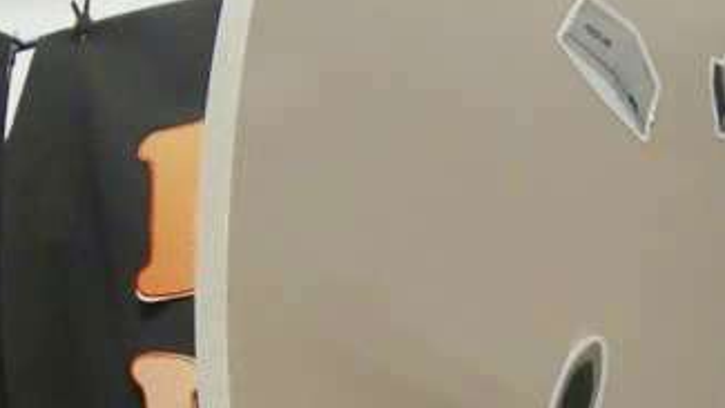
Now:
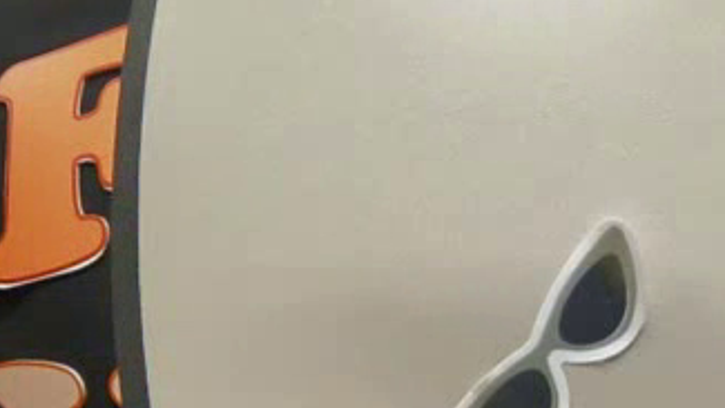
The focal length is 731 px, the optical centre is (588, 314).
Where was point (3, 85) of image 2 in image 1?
[146, 148]
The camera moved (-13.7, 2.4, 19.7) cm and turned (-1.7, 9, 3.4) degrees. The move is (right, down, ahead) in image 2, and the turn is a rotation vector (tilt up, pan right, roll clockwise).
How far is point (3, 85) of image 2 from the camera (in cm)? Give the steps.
Same point in image 1: (146, 148)
Lens distortion: too large to triangulate
Depth ≈ 56.3 cm
